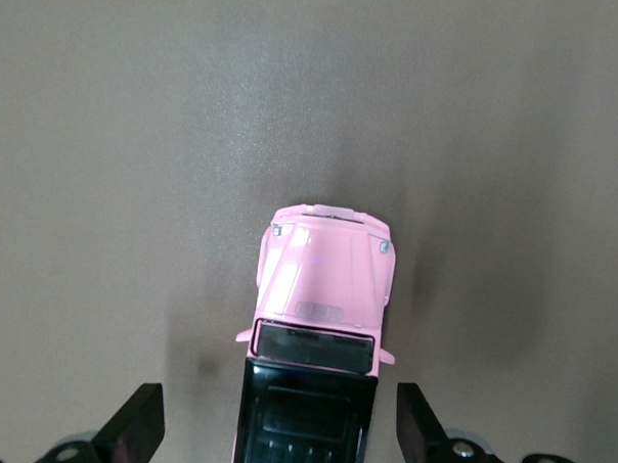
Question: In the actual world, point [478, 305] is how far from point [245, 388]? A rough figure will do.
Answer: 10cm

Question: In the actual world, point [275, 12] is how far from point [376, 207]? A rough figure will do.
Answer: 9cm

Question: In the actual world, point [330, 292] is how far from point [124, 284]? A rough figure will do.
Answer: 10cm

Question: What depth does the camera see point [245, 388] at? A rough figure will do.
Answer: 13cm

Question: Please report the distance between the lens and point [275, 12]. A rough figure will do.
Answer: 16cm

